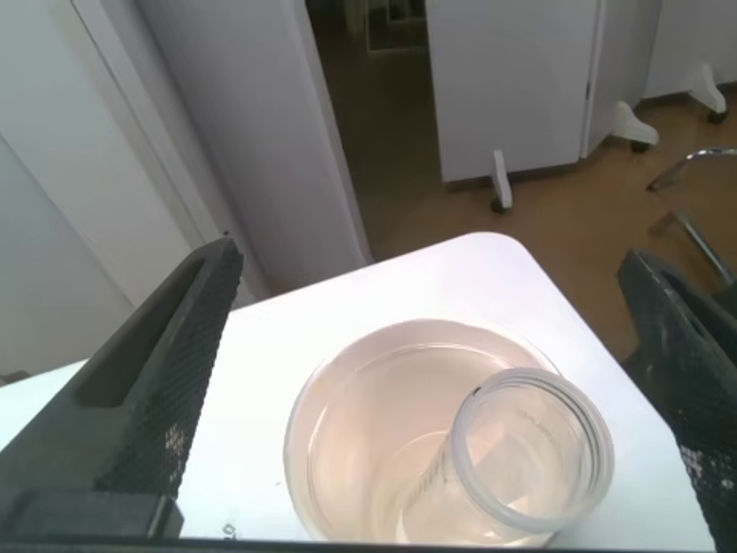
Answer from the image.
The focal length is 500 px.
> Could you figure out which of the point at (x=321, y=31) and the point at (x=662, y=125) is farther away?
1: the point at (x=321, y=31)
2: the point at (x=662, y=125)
1
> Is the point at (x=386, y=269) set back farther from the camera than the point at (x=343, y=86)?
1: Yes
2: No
2
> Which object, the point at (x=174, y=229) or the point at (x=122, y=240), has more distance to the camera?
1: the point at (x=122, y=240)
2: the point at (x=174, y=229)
1
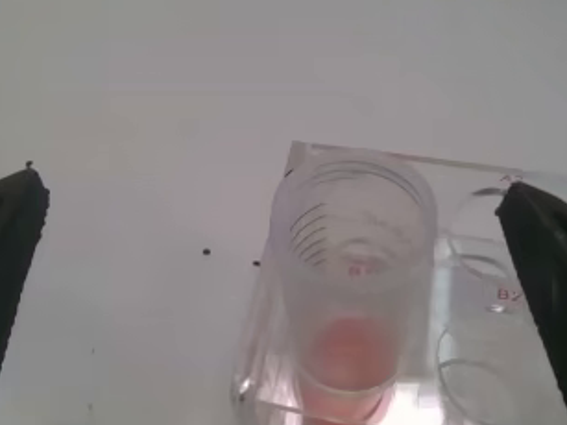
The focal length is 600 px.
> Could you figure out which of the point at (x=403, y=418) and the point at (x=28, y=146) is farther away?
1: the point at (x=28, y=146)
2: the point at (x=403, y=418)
1
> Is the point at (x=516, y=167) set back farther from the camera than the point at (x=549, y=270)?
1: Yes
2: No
1
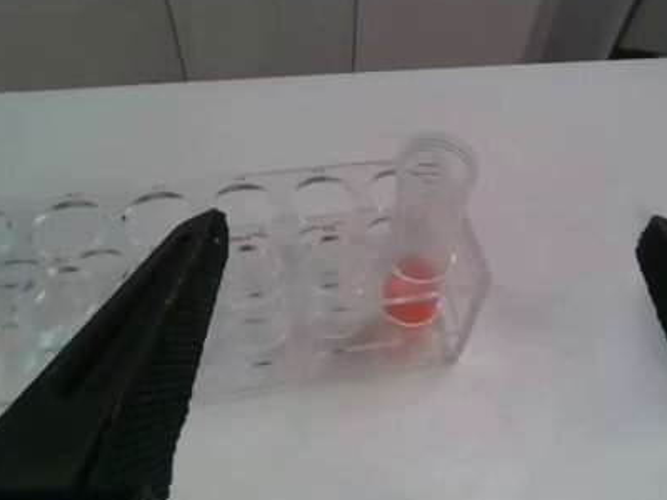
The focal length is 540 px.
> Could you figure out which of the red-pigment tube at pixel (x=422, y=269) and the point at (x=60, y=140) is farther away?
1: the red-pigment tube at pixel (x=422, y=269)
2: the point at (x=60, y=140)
2
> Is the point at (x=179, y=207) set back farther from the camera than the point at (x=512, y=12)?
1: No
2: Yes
1
